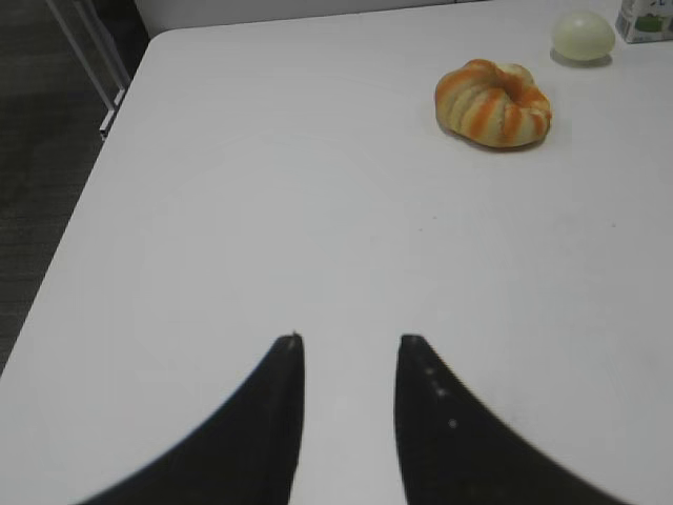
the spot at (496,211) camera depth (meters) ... 0.394
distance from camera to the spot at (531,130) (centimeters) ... 41.6
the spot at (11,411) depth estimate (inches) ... 13.5
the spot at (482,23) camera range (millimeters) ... 553
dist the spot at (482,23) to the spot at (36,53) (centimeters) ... 205.4
